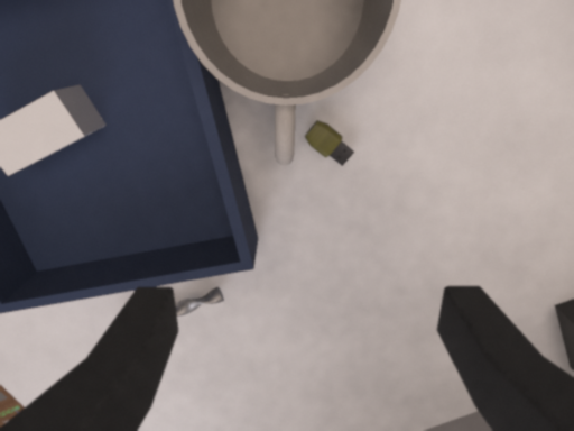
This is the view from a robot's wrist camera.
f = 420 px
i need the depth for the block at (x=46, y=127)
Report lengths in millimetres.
Maybe 232 millimetres.

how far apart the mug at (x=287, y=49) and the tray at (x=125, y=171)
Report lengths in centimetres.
Around 13.1 centimetres.

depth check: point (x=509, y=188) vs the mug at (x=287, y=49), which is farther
Farther: point (x=509, y=188)

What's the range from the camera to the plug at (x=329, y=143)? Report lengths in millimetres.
It's 259 millimetres away.

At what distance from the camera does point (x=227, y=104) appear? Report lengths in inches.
Roughly 10.3 inches.

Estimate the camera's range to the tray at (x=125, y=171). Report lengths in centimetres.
That's 27.4 centimetres.

